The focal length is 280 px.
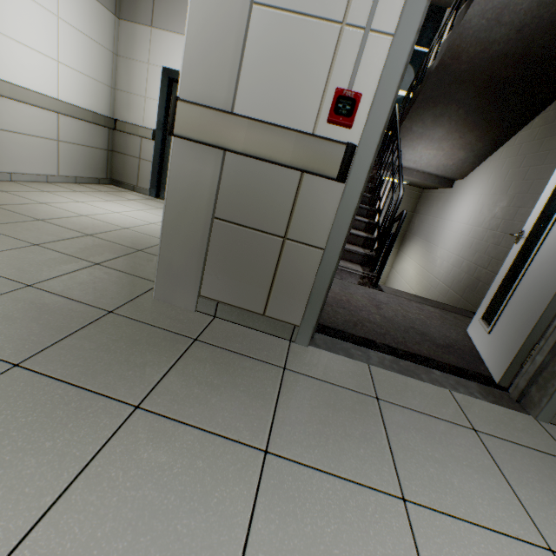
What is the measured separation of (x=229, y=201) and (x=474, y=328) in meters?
2.50

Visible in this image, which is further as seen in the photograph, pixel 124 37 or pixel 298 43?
pixel 124 37

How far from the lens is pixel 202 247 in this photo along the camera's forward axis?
5.35 feet

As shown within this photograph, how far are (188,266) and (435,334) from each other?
216 centimetres

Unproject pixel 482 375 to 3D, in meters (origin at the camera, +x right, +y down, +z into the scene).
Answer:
(1.45, 0.69, 1.97)

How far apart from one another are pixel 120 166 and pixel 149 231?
117 inches

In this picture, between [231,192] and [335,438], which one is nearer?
[335,438]

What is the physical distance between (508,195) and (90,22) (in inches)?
251

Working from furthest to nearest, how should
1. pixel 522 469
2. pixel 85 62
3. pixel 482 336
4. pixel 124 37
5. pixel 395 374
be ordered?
pixel 124 37
pixel 85 62
pixel 482 336
pixel 395 374
pixel 522 469

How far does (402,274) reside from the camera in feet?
21.7

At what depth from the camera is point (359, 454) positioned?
3.56 feet

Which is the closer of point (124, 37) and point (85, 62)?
point (85, 62)

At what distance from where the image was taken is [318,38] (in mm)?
1277

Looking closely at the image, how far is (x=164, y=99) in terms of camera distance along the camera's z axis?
4.70 m

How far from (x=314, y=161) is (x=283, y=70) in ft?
1.46

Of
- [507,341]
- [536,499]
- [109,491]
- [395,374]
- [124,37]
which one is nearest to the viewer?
[109,491]

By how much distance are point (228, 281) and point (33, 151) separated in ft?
13.4

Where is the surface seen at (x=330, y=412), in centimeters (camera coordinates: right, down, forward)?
(24, 61, 126)

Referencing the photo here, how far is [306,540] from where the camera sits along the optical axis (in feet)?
2.55

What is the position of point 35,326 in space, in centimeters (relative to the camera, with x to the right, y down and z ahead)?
(-112, 22, 128)

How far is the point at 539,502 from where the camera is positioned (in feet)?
3.60

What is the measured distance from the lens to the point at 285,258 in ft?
5.26

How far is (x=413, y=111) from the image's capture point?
4.09m
